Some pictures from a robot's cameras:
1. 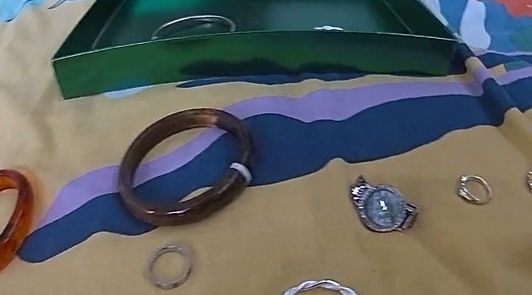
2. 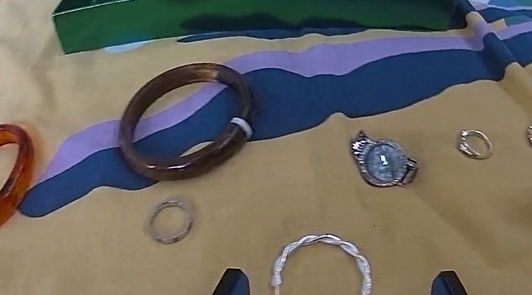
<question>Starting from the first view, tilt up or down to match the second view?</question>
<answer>down</answer>
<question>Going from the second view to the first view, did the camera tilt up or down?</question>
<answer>up</answer>
